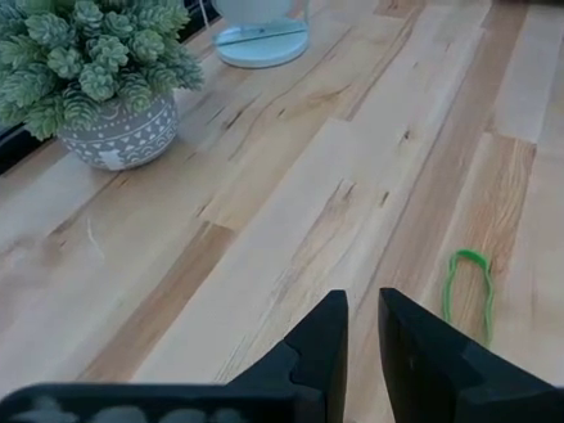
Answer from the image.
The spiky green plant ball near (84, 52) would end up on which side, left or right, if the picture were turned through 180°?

right

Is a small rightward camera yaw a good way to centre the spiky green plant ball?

no

